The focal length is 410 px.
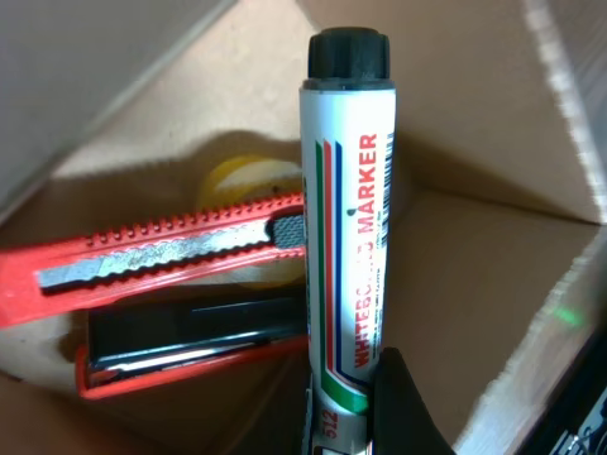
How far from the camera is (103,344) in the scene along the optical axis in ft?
0.48

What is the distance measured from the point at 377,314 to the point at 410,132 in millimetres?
128

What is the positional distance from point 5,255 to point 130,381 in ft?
0.21

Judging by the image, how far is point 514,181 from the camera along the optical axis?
15.5 centimetres

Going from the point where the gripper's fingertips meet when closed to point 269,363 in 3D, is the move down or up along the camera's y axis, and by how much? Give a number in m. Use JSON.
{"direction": "down", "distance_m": 0.034}

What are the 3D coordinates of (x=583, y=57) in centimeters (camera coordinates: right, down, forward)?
(19.1, -11.6, 26.4)

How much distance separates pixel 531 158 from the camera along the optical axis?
137mm

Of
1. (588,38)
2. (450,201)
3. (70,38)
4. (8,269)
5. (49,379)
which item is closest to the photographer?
(8,269)

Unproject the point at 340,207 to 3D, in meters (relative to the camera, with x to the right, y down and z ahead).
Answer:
(0.006, -0.003, 0.066)

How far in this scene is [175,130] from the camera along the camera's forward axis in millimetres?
164

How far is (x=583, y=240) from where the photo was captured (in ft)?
0.47

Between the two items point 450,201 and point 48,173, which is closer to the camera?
point 48,173

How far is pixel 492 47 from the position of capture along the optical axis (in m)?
0.11

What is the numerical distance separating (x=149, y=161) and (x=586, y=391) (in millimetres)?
404

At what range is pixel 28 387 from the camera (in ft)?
0.54

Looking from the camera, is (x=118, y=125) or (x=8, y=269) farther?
(x=118, y=125)

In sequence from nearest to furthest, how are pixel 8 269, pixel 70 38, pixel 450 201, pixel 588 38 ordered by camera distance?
1. pixel 8 269
2. pixel 70 38
3. pixel 450 201
4. pixel 588 38

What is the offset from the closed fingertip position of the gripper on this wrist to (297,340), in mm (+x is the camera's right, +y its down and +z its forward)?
(-9, 17, 90)

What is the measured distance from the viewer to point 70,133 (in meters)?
0.15

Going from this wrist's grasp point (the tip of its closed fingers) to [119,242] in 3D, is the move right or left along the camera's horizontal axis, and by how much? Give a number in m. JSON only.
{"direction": "left", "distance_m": 0.065}

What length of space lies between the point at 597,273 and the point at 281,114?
0.32 meters

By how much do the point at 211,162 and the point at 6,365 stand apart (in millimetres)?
106

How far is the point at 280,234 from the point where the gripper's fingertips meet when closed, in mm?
76

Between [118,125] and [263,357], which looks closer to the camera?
[118,125]

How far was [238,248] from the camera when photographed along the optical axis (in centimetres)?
15.7

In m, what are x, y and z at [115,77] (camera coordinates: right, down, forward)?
(-0.067, -0.054, 0.151)

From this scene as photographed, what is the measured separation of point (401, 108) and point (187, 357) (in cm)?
13.3
